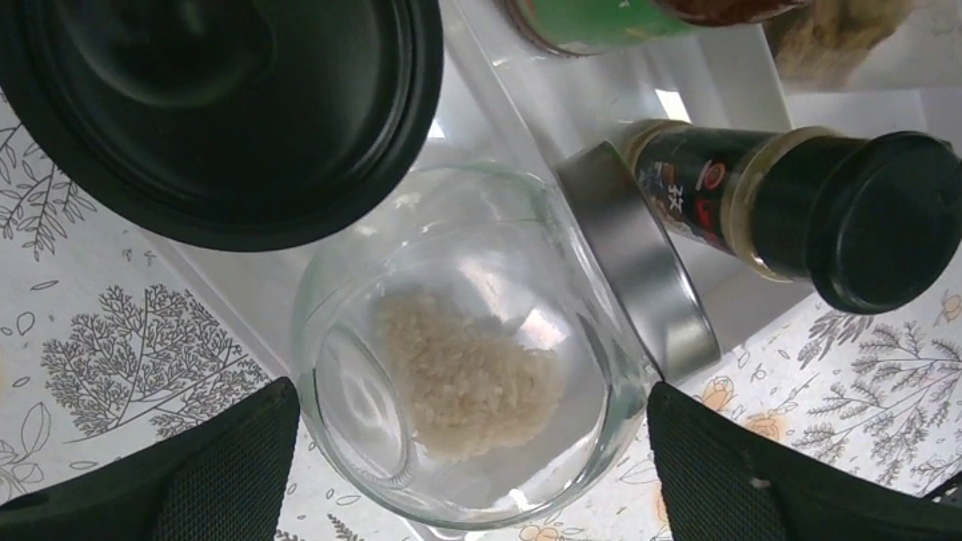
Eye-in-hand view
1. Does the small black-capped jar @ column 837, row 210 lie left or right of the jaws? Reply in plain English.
For alignment with the small black-capped jar @ column 837, row 210, the direction of travel is right.
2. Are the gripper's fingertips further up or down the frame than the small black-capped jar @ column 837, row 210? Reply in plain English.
The gripper's fingertips are further down in the frame.
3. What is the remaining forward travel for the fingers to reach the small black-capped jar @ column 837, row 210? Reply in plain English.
To be level with the small black-capped jar @ column 837, row 210, the gripper must still advance 0.5 inches.
